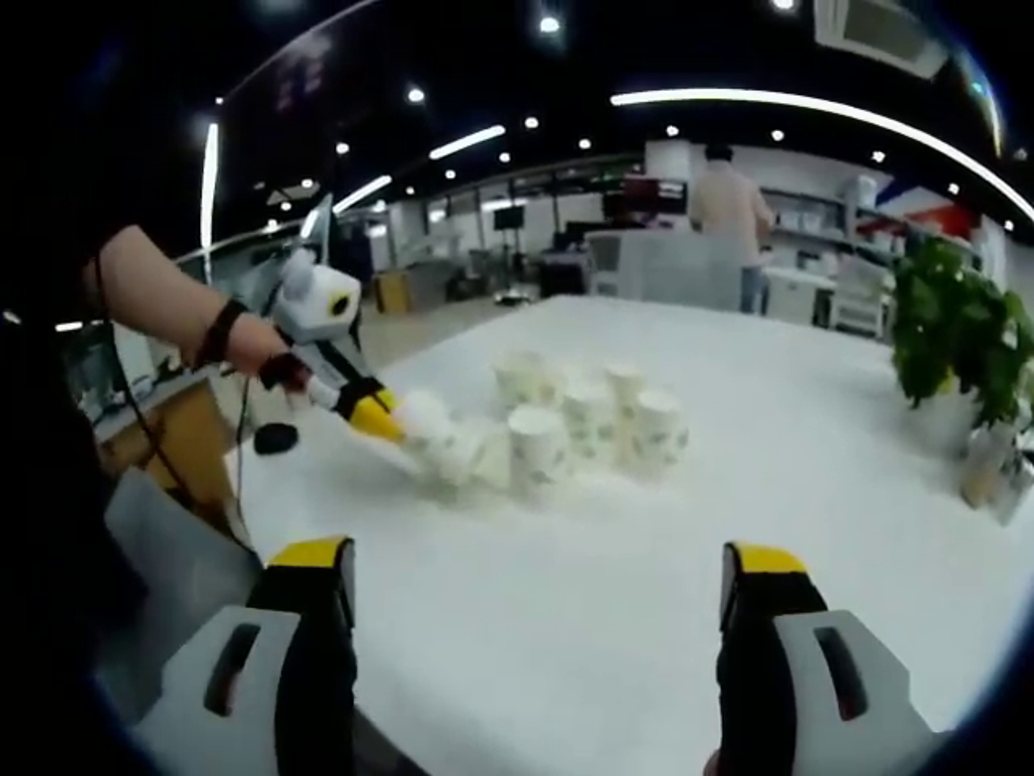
How long does the white paper cup at (x=540, y=459) measure from end to end? (Unit: inches) Roughly is fine. Answer in JSON.
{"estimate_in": 3}
4 inches: is the white paper cup at (x=540, y=459) wider than that? Answer in JSON.
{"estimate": false}
Find the depth of the white paper cup at (x=540, y=459). (Unit: inches) Roughly is fine. Answer in JSON.
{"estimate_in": 12}
